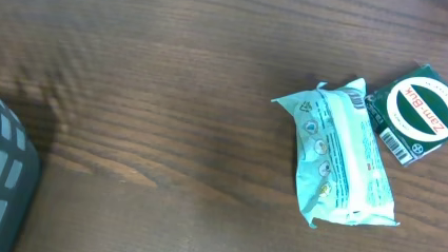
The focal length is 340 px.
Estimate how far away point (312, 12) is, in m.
0.340
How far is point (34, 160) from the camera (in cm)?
29.3
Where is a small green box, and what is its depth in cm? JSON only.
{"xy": [422, 115], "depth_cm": 27.7}
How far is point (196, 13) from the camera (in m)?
0.352
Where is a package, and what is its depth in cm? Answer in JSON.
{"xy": [345, 196], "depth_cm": 25.0}
